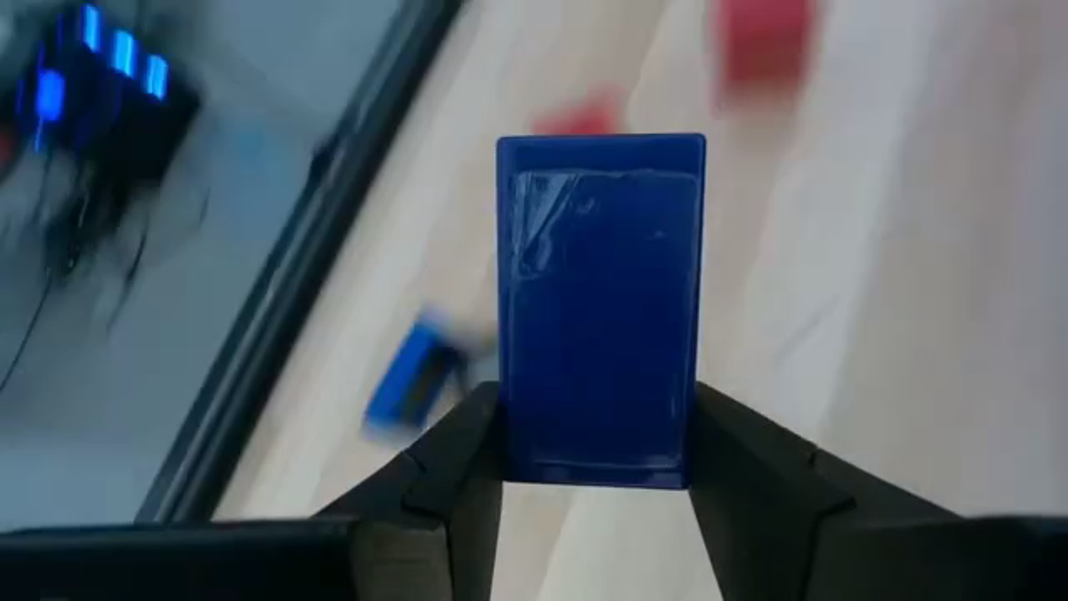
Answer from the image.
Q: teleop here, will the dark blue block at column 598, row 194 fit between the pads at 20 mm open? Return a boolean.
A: false
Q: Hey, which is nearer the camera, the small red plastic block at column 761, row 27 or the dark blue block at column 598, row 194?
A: the dark blue block
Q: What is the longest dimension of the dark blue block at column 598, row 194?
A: ~6.0 cm
